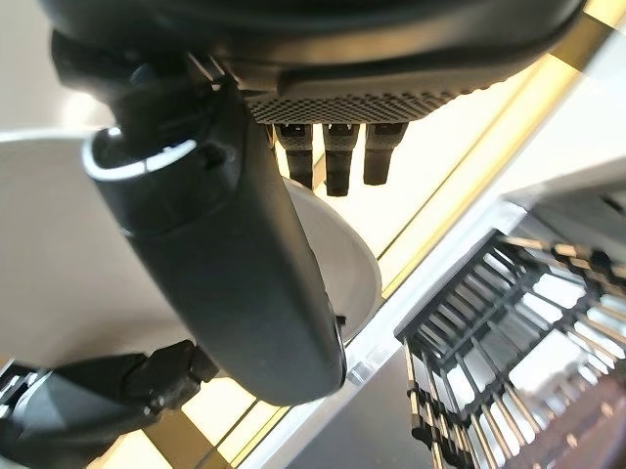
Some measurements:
- pixel [39, 418] depth value (cm): 16.0
- pixel [56, 399] depth estimate (cm): 16.7
- more distant: pixel [374, 22] or pixel [85, 273]: pixel [85, 273]
